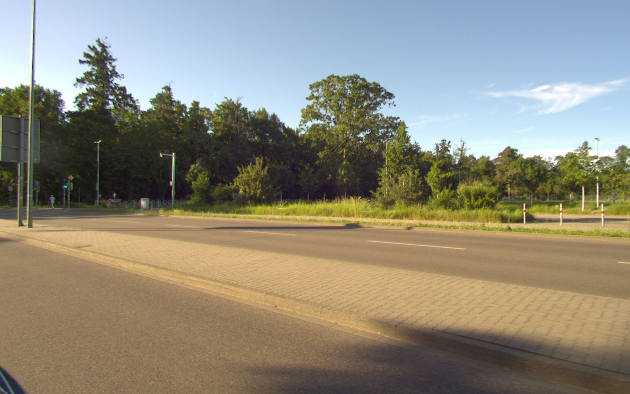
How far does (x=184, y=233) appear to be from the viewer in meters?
17.0

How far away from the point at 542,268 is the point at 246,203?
31.0 m

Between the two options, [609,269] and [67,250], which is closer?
[609,269]

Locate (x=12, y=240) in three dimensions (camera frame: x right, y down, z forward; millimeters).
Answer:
(-11233, 1545, 14440)

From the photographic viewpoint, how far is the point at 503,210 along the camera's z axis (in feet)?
73.1

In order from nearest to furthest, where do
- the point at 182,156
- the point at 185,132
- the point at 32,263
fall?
the point at 32,263 → the point at 182,156 → the point at 185,132

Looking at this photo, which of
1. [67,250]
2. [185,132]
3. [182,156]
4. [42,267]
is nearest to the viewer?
[42,267]

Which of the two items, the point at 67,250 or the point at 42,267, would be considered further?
the point at 67,250

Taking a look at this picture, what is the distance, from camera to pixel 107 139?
59.1 meters

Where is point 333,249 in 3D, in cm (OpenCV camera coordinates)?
(51, 140, 1067)

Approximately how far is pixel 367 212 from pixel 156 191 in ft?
175

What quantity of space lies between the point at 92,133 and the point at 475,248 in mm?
62120

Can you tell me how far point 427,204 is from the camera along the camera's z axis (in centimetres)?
2643

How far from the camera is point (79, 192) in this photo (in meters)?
60.0

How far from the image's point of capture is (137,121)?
69585 mm

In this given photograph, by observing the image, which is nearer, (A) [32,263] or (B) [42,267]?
(B) [42,267]

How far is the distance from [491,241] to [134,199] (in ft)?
211

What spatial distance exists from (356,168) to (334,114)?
10645 mm

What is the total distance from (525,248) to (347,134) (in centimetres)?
5746

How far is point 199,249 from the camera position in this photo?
33.4 ft

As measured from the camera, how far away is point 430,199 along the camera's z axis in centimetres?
2683

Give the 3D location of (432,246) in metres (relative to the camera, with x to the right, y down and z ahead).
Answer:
(3.28, 1.34, 10.92)

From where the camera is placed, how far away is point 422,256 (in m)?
9.16
